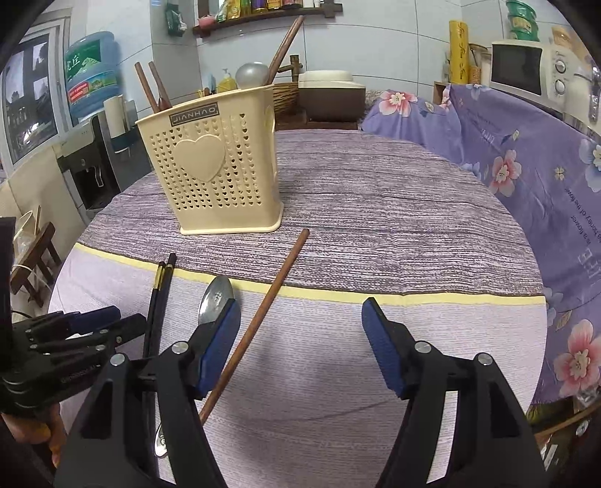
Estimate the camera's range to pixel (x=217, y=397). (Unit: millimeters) 126 millimetres
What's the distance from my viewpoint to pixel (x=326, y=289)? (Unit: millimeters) 195 millimetres
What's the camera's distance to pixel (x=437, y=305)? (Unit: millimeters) 165 millimetres
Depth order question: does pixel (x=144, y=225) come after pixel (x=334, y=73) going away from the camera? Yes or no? no
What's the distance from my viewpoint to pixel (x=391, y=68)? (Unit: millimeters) 876 millimetres
